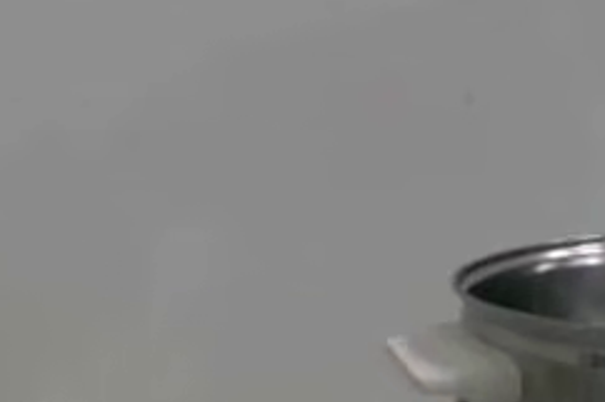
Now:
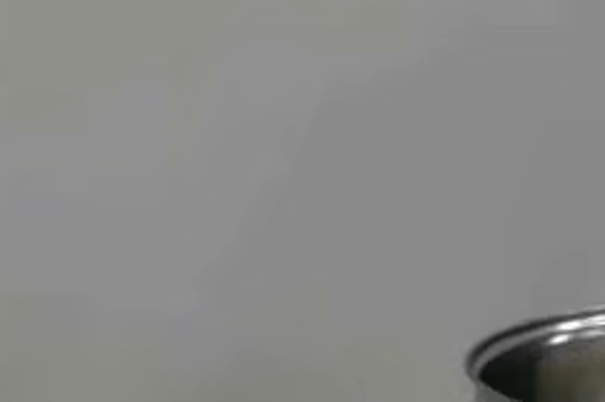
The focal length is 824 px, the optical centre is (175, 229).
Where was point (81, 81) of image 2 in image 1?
[72, 12]
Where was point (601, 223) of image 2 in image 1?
[590, 160]
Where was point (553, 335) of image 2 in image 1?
[541, 263]
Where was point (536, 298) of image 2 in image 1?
[524, 234]
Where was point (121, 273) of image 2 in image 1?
[111, 206]
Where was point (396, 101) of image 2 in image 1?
[389, 35]
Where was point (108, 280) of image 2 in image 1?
[99, 214]
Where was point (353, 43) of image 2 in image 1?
out of view
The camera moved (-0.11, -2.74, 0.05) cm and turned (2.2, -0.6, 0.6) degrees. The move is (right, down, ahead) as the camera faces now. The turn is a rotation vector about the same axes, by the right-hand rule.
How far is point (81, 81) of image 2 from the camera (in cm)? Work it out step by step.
In image 1: (72, 12)
Lens distortion: small
With the camera's turn undone = (72, 12) rotated by (-2.2, 0.6, -0.6) degrees = (80, 47)
Parallax in y = 47 - 81 = -34 px
Pixels from centre = 47 - 229 = -182 px
Depth = (focal length * move down - pixels from centre * move ahead) / parallax = (824 * (-2.74) - (-182) * 0.05) / (-34) = (-2257.76 - (-9.1)) / (-34) = -2248.66 / (-34) = 66.1 cm
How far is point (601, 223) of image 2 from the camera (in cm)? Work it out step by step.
In image 1: (590, 160)
Lens distortion: small
With the camera's turn undone = (590, 160) rotated by (-2.2, 0.6, -0.6) degrees = (599, 187)
Parallax in y = 187 - 223 = -36 px
Pixels from centre = 187 - 229 = -42 px
Depth = (focal length * move down - pixels from centre * move ahead) / parallax = (824 * (-2.74) - (-42) * 0.05) / (-36) = (-2257.76 - (-2.1)) / (-36) = -2255.66 / (-36) = 62.7 cm
